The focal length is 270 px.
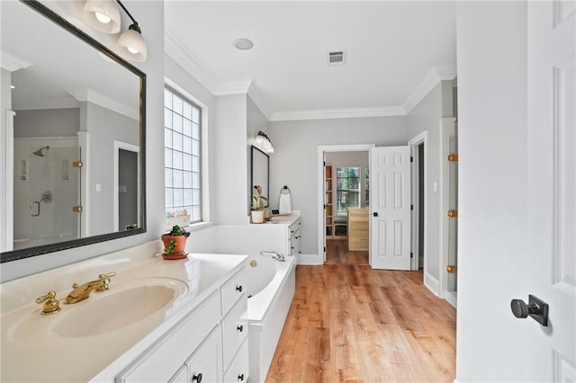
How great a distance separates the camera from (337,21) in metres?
2.11

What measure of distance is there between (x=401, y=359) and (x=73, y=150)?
2364 mm

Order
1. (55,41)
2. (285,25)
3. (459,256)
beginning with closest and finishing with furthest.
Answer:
(55,41) < (459,256) < (285,25)

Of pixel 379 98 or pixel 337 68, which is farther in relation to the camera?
pixel 379 98

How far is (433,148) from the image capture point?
328cm

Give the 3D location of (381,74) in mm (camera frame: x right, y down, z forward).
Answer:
(1082, -1364, 3088)

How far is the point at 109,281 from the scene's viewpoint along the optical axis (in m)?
1.06

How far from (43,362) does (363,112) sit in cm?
456

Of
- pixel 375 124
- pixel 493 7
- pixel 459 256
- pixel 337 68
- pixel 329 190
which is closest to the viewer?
pixel 493 7

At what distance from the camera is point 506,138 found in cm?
112

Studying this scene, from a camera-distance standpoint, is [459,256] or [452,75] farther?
[452,75]

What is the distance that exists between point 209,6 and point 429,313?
11.0ft

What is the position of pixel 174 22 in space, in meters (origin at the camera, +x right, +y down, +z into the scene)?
(-0.91, -1.35, 2.12)

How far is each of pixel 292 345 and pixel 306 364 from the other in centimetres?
24

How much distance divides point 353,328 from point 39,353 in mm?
2286

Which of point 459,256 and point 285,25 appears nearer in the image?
point 459,256

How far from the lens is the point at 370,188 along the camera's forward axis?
4336 millimetres

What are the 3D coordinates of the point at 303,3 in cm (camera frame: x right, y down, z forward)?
(11, -135, 190)

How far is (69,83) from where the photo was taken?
106 cm

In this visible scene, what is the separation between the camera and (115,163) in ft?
4.21

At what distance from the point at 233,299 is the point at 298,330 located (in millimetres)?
1274

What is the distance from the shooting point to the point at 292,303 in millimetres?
2932

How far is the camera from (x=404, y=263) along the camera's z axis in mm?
4156
